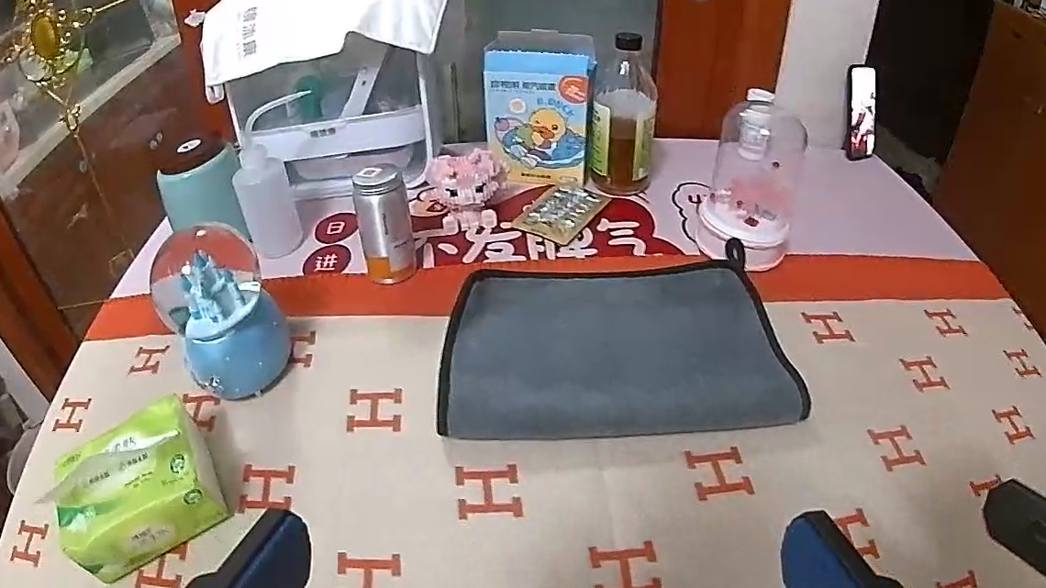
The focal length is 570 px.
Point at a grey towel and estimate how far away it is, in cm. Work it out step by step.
Pixel: (617, 352)
Opposite edges: (440, 359), (780, 343)
Span in pixels = sqrt((780 - 440)^2 + (359 - 343)^2) = 340 px
Real span ≈ 29.7 cm
Depth = focal length * real span / span in pixels = 570 * 29.7 / 340 = 49.8 cm
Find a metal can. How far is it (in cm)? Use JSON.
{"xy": [383, 224], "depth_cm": 50.6}
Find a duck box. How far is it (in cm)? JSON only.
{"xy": [539, 110], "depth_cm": 61.4}
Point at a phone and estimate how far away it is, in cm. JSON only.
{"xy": [862, 110], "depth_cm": 74.1}
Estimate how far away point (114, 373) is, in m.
0.469
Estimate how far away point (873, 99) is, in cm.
74.0
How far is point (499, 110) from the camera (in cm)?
62.3
